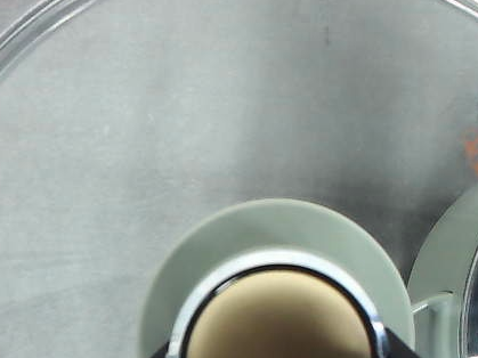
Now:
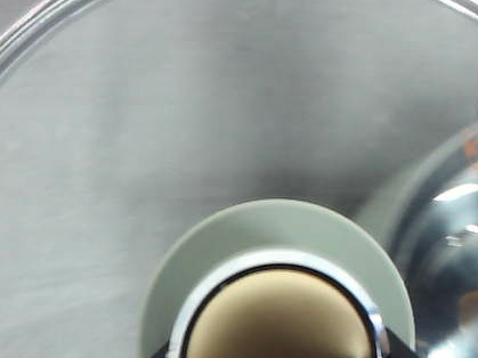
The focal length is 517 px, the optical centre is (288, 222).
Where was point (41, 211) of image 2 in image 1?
[134, 193]
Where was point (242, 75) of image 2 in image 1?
[333, 70]
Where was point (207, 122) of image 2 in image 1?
[295, 115]
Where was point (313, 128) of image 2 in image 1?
[402, 126]
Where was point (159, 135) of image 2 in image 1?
[248, 125]
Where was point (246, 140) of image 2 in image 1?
[334, 135]
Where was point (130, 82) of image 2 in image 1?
[224, 73]
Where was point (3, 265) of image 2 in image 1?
[97, 241]
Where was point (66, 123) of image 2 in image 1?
[162, 110]
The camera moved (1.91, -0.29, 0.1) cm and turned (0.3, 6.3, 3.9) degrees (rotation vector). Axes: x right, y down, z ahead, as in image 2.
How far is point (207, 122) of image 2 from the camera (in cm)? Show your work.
Match in image 1: (295, 115)
Lens distortion: small
With the camera's turn undone = (295, 115) rotated by (-0.3, -6.3, -3.9) degrees = (231, 119)
Parallax in x = 231 - 207 = 24 px
Pixels from centre = 231 - 288 = -57 px
Depth = (focal length × move right - pixels from centre × move ahead) / parallax = (517 × 1.91 - (-57) × 0.1) / 24 = (987.47 - (-5.7)) / 24 = 993.17 / 24 = 41.4 cm
